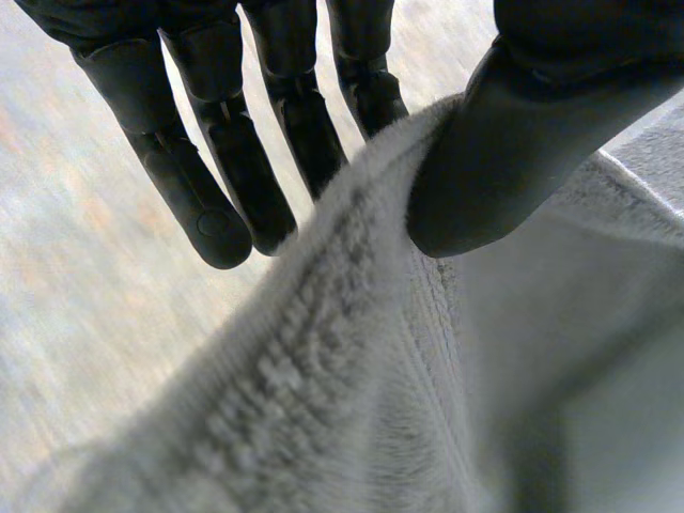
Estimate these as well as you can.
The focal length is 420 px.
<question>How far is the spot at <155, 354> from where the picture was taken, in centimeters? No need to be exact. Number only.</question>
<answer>52</answer>
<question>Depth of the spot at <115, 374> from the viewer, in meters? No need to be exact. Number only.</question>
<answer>0.51</answer>
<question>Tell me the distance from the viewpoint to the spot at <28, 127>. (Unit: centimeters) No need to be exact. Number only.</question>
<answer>51</answer>
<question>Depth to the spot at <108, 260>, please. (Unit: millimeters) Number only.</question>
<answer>519</answer>
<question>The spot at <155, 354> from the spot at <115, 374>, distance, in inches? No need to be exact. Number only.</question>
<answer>2</answer>
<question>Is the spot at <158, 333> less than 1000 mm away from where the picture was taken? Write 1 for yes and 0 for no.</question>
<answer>1</answer>
